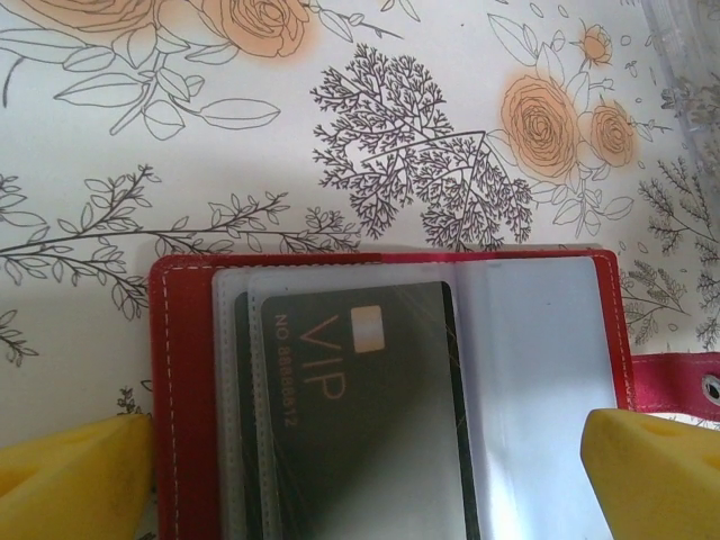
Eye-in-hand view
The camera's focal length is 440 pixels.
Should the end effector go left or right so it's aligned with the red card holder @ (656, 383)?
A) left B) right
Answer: B) right
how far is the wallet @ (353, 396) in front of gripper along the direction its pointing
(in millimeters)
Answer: 12 mm
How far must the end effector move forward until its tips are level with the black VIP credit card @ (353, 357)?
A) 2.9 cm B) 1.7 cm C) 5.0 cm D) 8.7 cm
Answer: B) 1.7 cm
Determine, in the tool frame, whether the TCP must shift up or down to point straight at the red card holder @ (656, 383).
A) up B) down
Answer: B) down
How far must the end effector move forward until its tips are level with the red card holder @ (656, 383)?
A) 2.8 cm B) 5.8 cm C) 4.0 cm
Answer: B) 5.8 cm
